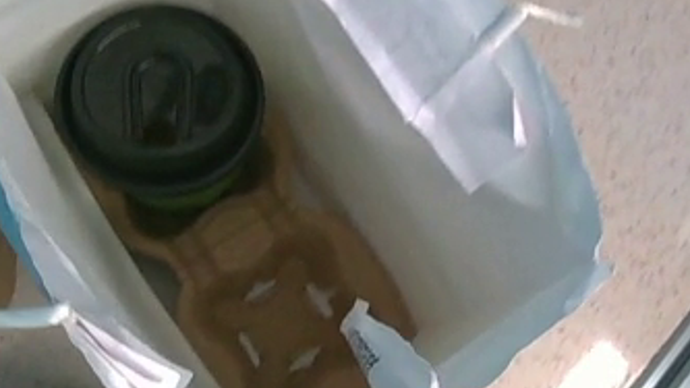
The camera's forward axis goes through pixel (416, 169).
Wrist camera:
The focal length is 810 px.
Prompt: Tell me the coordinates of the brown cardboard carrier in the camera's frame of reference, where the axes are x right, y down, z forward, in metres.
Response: (-0.076, 0.081, 0.434)

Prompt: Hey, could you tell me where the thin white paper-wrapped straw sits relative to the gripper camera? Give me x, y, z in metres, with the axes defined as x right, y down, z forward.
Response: (-0.003, 0.027, 0.113)

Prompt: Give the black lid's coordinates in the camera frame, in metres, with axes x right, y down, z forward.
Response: (-0.109, -0.029, 0.342)

